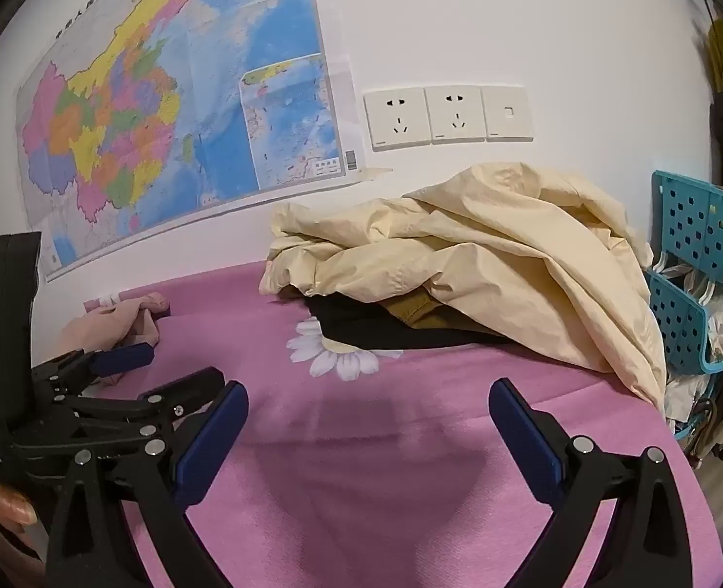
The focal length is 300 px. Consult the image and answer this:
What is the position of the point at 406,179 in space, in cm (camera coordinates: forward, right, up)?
(41.6, 6.6, 16.7)

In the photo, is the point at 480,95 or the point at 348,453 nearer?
the point at 348,453

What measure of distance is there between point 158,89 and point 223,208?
26.6 cm

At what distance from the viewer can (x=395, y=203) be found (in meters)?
0.30

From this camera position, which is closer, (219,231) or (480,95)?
(480,95)

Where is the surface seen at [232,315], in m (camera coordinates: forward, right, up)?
(0.422, -0.193, -0.032)

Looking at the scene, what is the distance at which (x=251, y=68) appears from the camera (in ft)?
1.09

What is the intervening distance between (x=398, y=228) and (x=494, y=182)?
109 millimetres

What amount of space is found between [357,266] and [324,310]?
0.09m

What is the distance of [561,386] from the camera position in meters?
0.20

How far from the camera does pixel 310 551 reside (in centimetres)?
13.5

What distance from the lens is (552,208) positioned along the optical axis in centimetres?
20.1

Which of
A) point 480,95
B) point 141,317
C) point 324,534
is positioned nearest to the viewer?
point 324,534

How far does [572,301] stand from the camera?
18.6cm

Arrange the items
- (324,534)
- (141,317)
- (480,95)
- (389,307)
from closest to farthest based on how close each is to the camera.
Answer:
(324,534)
(389,307)
(480,95)
(141,317)

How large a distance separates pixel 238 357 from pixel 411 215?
10.03 inches

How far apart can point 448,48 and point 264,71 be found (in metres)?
0.27

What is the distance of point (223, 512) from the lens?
0.16 meters

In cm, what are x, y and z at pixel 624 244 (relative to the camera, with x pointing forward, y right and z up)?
(21.5, 26.8, 5.2)

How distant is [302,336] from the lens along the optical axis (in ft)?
1.15

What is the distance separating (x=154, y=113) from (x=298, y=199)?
322 mm

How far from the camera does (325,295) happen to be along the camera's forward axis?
1.072 ft

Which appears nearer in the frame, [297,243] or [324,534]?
[324,534]
